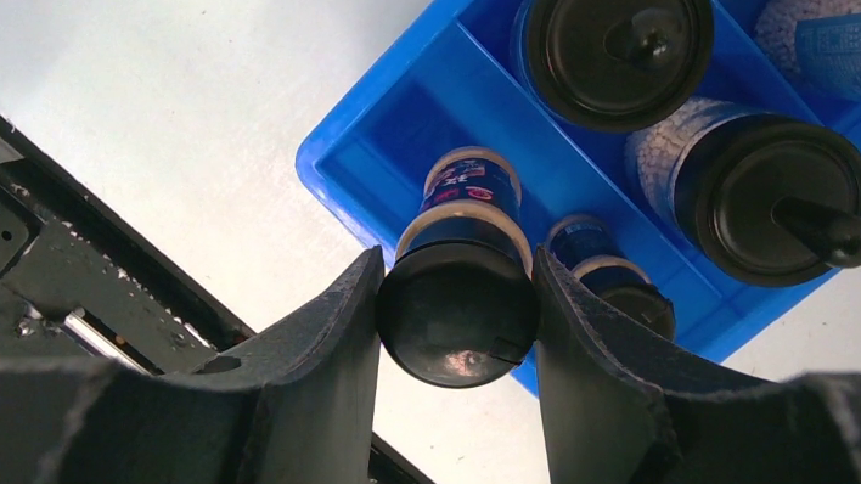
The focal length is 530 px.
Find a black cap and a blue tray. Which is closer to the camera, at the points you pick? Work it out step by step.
Black cap: pixel (455, 305), depth ≈ 12.2 cm
Blue tray: pixel (437, 99), depth ≈ 28.6 cm
Depths: 12.2 < 28.6
Answer: black cap
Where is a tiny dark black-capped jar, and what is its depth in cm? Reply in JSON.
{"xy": [580, 242], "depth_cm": 25.9}
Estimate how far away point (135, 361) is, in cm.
34.3
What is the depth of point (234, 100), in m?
0.296
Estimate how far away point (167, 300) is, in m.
0.332
